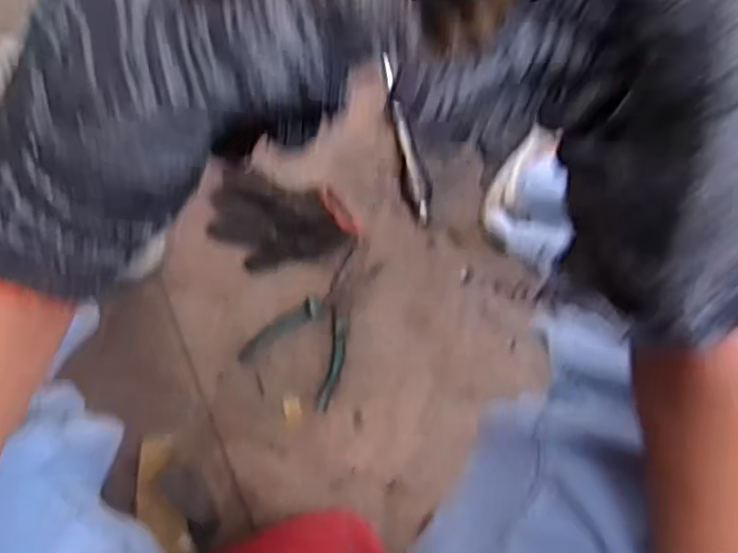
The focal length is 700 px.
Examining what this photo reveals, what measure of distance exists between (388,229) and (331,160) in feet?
0.32

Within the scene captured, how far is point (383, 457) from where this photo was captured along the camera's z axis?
80.2cm

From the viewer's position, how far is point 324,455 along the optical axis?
2.593 ft

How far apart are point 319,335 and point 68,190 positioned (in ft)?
1.97

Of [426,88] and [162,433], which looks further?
[162,433]

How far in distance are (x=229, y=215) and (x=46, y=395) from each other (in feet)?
1.29

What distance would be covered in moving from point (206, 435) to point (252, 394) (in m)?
0.07

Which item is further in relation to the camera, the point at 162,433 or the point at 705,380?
the point at 162,433

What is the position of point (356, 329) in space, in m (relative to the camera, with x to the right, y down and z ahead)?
(-0.015, 0.060, 0.790)

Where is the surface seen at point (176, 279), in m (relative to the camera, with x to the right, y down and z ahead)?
(-0.203, 0.003, 0.741)

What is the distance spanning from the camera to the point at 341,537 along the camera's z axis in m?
0.68

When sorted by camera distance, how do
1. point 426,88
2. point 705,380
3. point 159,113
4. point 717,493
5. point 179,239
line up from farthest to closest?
point 179,239, point 717,493, point 705,380, point 426,88, point 159,113

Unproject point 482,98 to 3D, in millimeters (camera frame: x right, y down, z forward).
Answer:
(34, -53, 208)

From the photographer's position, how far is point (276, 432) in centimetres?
77.9

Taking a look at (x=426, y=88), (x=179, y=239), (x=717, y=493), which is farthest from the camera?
(x=179, y=239)

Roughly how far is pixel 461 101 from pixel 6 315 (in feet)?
0.47

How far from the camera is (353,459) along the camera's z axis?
797 millimetres

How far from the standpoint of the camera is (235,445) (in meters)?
0.77

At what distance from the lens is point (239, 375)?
767 mm

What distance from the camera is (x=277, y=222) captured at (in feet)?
2.36

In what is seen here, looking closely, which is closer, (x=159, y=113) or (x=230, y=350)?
(x=159, y=113)

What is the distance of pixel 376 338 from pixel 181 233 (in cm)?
24.1

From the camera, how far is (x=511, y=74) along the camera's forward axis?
20.8 cm
